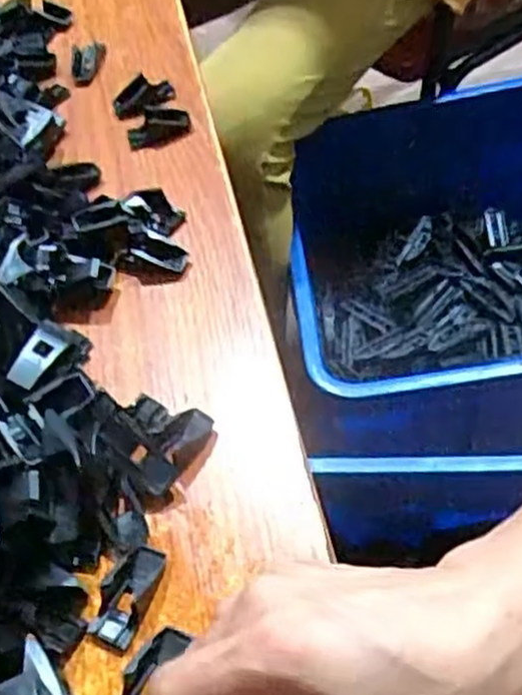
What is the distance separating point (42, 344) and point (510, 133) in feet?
2.622

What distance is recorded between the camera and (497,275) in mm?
807

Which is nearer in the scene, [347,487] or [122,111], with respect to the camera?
[122,111]

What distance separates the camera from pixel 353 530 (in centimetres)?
69.8

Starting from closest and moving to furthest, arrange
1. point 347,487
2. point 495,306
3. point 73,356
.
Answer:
1. point 73,356
2. point 347,487
3. point 495,306

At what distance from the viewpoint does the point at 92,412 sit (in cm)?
35.0

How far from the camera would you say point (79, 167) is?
470 mm

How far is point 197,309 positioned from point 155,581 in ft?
0.486

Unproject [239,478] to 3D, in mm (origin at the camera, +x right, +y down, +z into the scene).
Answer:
(-9, 58, 336)

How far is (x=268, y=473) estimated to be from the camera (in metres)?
0.334

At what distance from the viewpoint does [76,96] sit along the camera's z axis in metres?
0.533

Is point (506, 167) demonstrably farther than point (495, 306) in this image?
Yes

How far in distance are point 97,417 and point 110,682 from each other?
116mm

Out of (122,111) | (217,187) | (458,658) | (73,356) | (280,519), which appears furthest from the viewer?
(122,111)

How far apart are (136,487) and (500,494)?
1.377 ft

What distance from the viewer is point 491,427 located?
2.510ft

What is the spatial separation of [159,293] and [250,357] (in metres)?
0.070

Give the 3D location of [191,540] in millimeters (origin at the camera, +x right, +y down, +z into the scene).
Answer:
(-29, 82, 321)

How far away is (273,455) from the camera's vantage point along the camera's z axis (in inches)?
13.30

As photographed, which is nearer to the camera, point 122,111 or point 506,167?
point 122,111

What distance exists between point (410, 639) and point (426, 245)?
69.7 centimetres

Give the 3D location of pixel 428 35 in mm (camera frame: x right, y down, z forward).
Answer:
(195, -364, 936)

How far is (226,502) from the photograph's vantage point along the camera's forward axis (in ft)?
1.082
